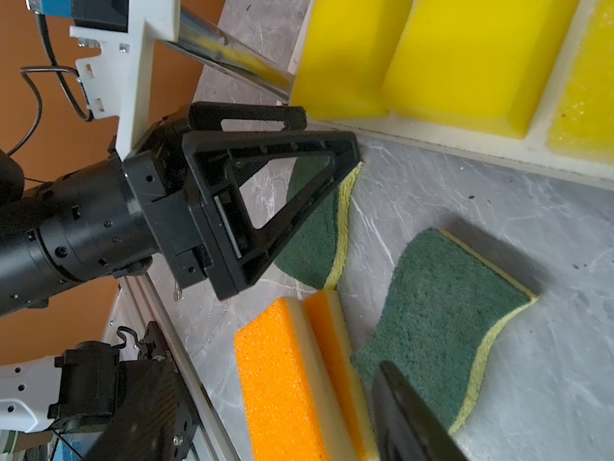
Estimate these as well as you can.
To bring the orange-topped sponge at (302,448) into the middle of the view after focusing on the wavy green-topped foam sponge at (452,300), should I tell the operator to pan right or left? Left
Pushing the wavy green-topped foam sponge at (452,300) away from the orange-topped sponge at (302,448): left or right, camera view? Right
